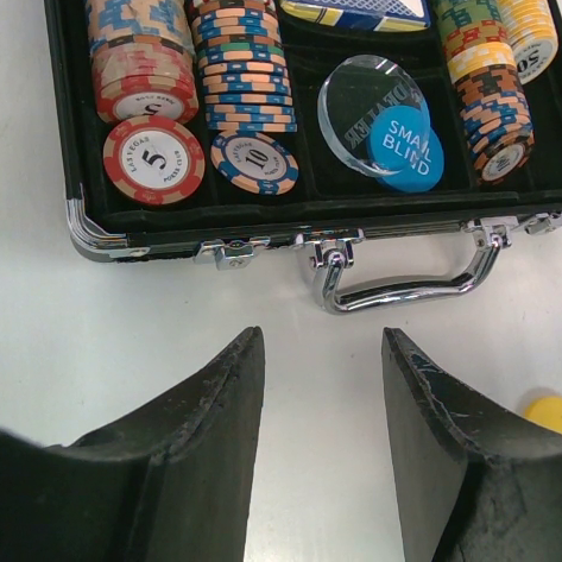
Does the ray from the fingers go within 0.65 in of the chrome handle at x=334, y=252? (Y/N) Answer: N
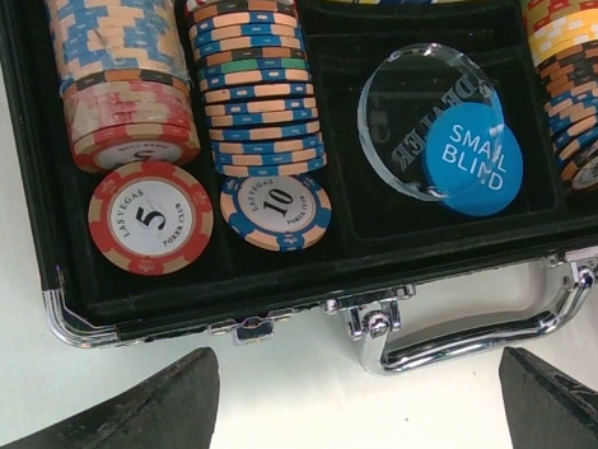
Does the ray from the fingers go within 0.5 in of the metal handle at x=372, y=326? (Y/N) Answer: N
